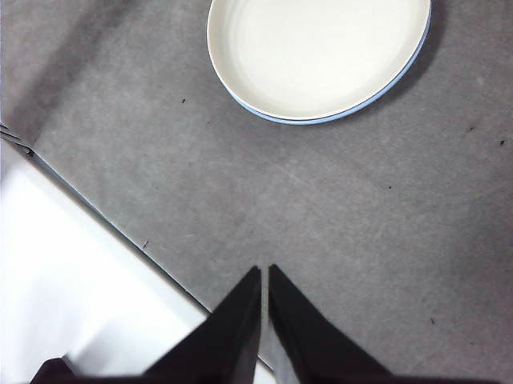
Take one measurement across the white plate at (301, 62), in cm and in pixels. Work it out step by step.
Actual size ≈ 18.4 cm
Opposite edges: (212, 62), (412, 62)
Apparent size = 412 − 212 = 200 px
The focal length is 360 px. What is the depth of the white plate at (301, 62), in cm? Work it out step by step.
Distance = focal length × actual size ÷ apparent size = 360 × 18.4 ÷ 200 = 33.1 cm
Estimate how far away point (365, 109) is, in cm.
32.4
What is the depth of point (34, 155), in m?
0.45
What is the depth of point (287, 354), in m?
0.09
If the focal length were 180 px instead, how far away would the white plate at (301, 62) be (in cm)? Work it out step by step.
Distance = focal length × actual size ÷ apparent size = 180 × 18.4 ÷ 200 = 16.6 cm
